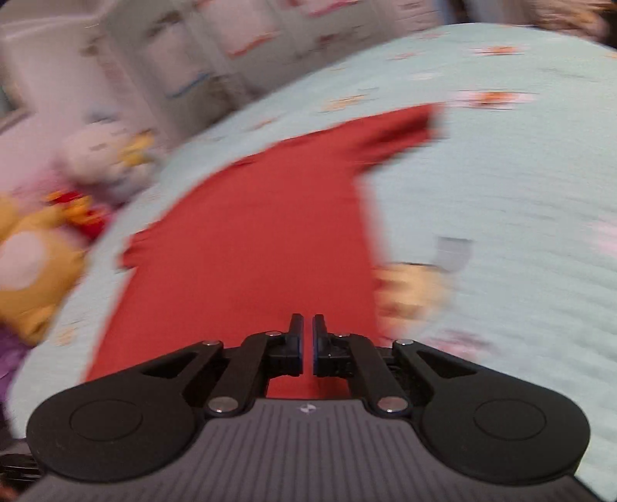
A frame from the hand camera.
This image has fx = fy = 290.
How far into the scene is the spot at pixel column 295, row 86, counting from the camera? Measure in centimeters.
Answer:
107.0 cm
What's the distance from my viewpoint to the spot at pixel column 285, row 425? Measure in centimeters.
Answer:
5.2 cm
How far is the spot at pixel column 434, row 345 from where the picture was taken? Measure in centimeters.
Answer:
14.7 cm
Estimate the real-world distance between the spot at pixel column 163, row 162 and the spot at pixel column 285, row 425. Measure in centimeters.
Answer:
160.0 cm
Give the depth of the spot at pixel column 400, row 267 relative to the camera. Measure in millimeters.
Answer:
199 mm
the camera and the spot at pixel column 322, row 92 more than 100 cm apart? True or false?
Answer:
false
